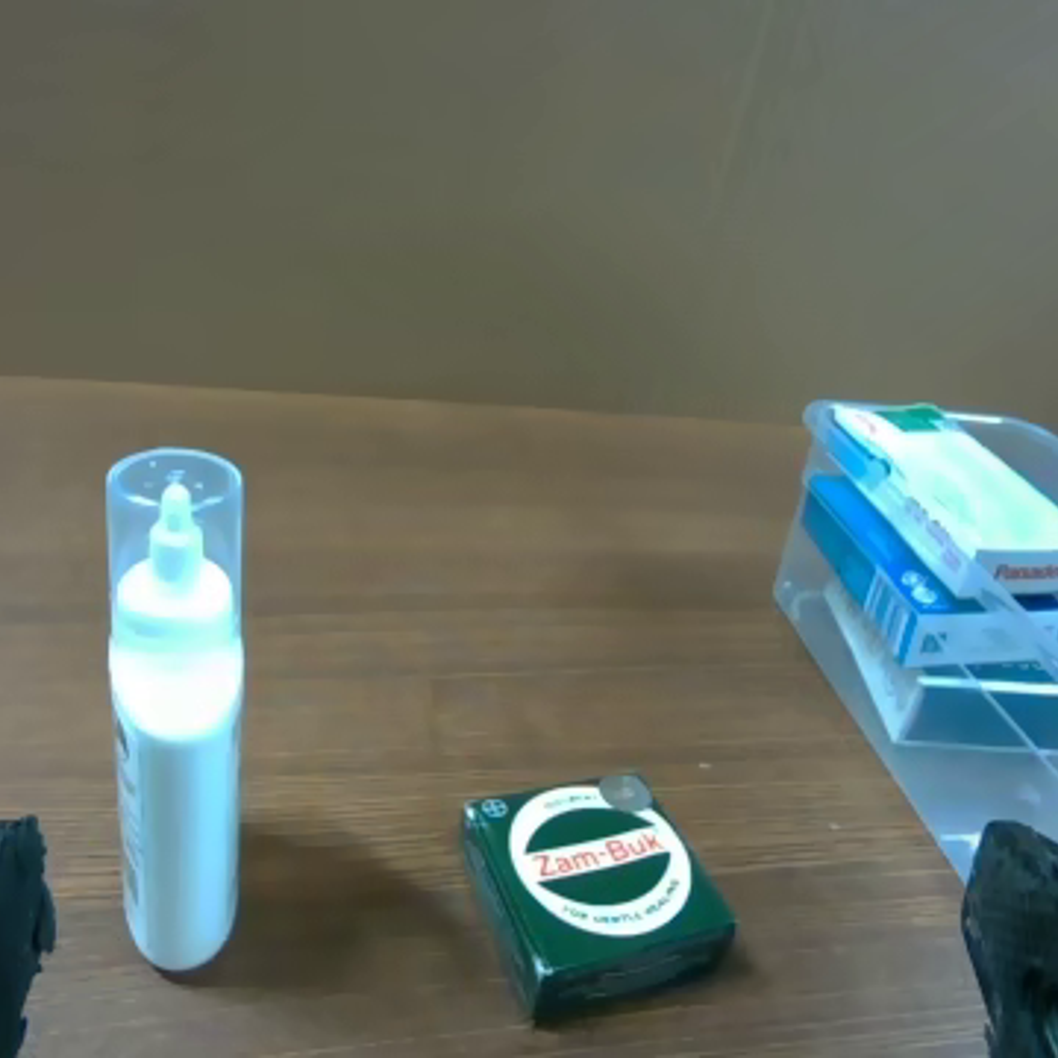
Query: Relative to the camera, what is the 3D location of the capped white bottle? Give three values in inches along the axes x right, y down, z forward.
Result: -3.0, 1.7, 8.4
